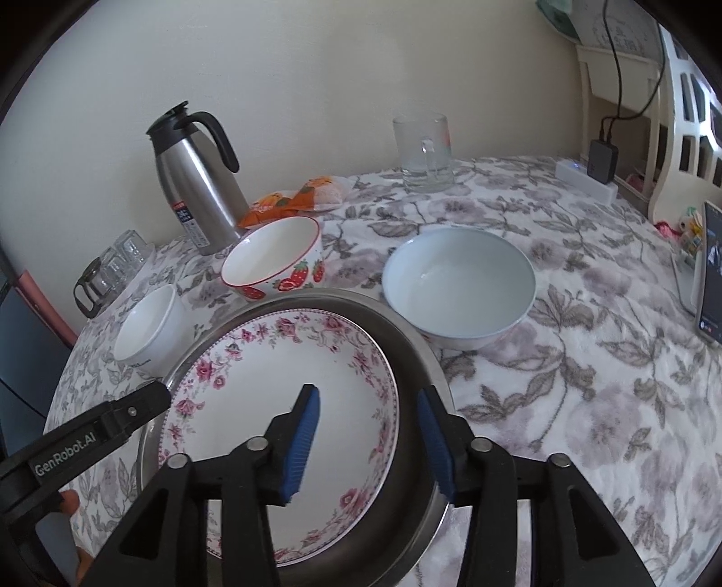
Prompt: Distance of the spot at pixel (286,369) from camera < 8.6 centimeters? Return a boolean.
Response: False

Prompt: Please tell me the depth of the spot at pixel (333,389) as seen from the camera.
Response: 0.185 meters or so.

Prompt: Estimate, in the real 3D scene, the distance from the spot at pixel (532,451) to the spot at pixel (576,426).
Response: Approximately 0.040 meters.

